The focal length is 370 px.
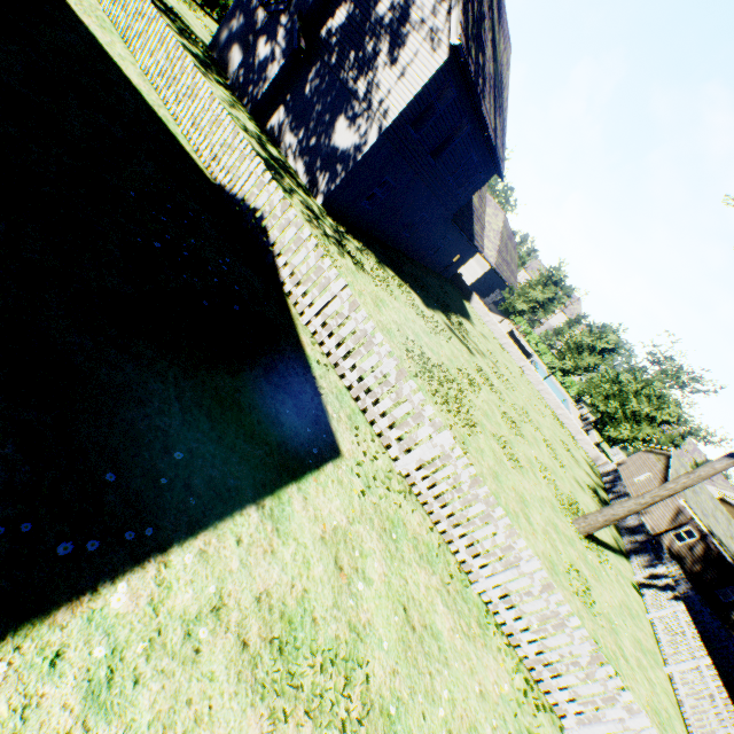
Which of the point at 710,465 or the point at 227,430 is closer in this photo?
the point at 227,430

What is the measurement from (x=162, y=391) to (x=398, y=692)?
14.4 ft

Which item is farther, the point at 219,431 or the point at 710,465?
the point at 710,465

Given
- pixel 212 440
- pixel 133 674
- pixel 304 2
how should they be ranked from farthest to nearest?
pixel 304 2 → pixel 212 440 → pixel 133 674

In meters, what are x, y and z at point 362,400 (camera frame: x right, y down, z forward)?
(-0.08, 0.67, 7.23)

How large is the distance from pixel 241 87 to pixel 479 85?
9.88 m

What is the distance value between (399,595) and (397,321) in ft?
30.5

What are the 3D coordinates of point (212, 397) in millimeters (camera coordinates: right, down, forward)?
(-2005, 395, 4770)

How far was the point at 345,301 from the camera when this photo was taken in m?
7.29

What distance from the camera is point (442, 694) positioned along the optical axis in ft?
15.1

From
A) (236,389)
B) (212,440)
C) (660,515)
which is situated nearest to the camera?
(212,440)

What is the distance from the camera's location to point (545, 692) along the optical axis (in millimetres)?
6227

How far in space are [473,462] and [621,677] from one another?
5.81m

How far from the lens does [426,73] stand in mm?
12625

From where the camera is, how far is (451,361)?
15.3m

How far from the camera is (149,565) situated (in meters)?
3.14

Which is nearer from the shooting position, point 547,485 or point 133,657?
point 133,657

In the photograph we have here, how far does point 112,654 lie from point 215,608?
0.82 meters

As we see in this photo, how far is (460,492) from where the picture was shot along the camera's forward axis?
6461 millimetres

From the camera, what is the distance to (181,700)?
278 centimetres

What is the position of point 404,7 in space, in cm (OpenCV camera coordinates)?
(130, -1256, 1282)

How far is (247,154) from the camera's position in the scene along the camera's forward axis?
8156mm

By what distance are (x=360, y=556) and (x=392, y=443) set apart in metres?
2.39
